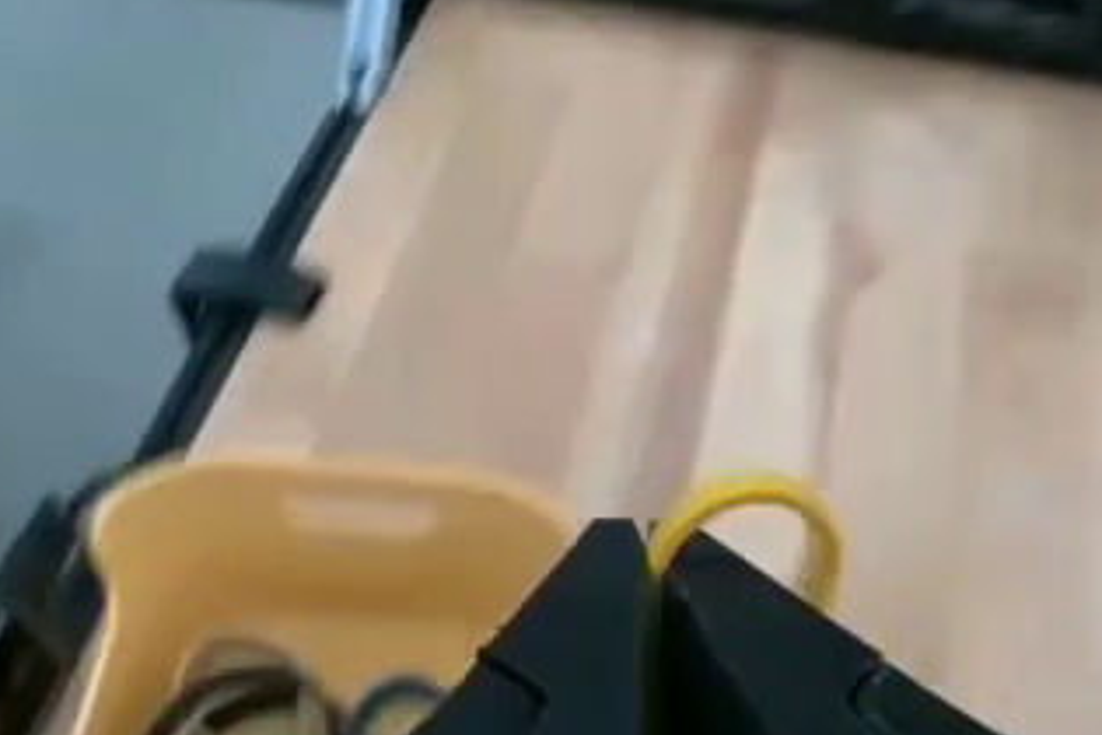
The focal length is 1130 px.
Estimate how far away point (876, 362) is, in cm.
44.2
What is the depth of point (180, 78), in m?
1.766
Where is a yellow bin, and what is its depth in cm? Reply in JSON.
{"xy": [362, 561], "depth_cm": 34.8}
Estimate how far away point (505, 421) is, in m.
0.425
